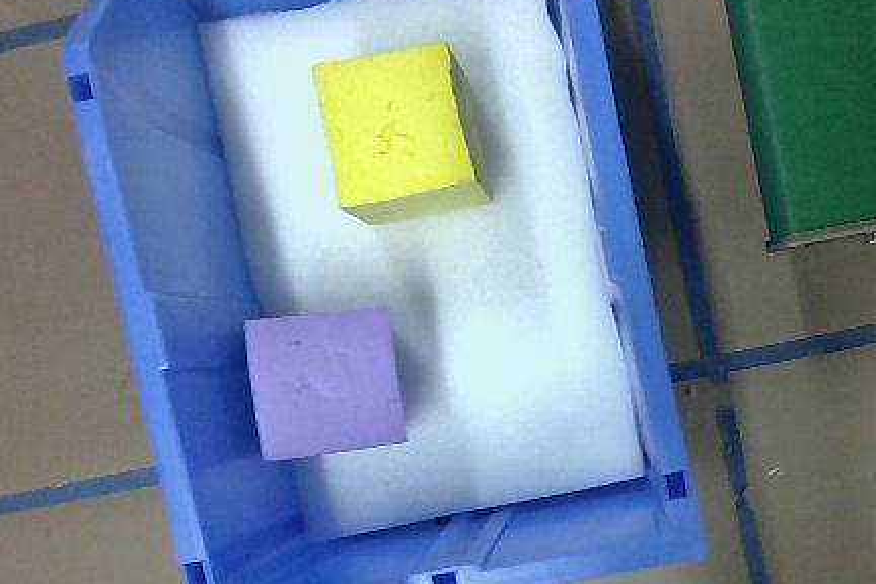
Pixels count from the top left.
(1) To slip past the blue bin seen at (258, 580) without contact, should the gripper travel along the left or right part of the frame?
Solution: Right.
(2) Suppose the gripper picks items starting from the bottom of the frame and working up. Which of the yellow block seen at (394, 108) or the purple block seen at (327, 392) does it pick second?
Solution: The yellow block.
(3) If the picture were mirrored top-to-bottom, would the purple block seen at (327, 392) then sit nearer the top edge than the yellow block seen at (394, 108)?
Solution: Yes.
